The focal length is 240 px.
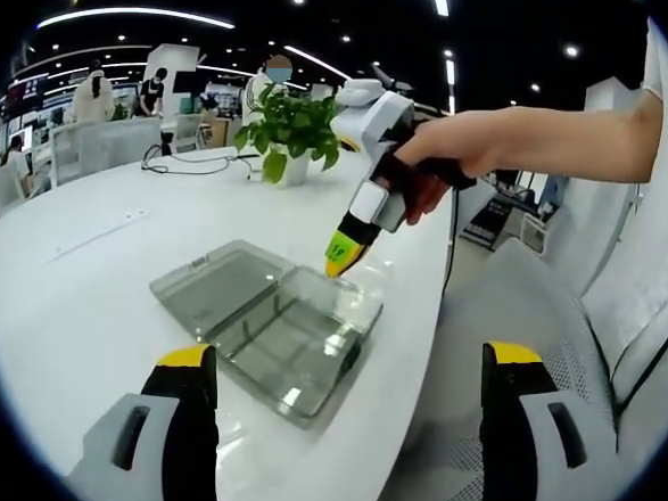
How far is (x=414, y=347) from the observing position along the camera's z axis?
10.69 inches

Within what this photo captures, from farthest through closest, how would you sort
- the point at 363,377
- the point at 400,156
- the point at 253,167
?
the point at 253,167 → the point at 363,377 → the point at 400,156

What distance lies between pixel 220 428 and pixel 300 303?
0.188 metres

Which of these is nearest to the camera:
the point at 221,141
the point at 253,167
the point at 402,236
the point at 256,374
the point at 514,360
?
the point at 514,360

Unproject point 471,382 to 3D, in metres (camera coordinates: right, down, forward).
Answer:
(0.146, 0.145, 0.199)

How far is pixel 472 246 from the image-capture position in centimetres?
269.3

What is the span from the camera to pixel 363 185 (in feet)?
0.612

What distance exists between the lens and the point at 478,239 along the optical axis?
9.156 ft

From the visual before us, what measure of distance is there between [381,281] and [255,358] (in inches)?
9.28

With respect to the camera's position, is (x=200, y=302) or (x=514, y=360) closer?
(x=514, y=360)

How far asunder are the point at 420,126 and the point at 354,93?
6.8 centimetres

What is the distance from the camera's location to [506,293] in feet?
0.803

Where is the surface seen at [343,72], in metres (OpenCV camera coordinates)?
(0.150, -4.027, 4.349)

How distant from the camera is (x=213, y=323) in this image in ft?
0.690

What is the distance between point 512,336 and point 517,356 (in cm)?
17.2

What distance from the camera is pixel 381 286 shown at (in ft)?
1.219

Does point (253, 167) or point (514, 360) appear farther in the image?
point (253, 167)

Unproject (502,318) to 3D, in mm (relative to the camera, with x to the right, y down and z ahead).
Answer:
(199, 83, 226)

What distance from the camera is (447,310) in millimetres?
338

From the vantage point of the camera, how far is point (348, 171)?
107.7 cm

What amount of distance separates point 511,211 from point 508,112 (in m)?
2.960

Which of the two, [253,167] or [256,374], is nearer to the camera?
[256,374]

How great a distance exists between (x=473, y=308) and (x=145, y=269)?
1.574 ft
